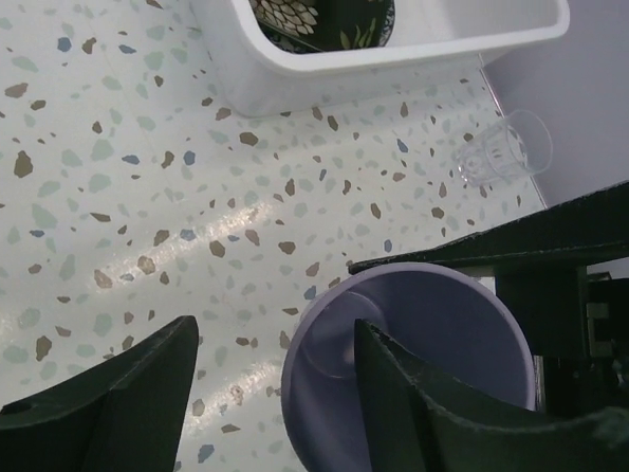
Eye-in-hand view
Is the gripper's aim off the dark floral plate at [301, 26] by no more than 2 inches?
Yes
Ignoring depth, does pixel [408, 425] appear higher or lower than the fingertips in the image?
Lower
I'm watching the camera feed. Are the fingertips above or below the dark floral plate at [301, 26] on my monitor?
Below
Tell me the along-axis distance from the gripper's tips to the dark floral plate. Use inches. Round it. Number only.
16
